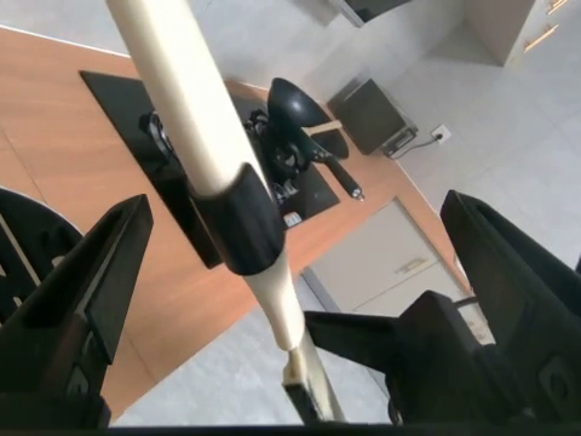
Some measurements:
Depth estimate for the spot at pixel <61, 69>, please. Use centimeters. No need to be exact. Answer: 61 cm
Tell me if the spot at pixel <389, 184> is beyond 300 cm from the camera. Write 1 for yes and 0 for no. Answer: 0
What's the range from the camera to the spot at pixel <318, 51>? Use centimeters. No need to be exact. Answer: 135 cm
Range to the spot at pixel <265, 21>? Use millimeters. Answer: 1010 mm
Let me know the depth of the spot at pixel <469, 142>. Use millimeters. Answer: 1999 mm
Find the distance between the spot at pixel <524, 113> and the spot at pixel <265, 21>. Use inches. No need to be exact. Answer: 58 in
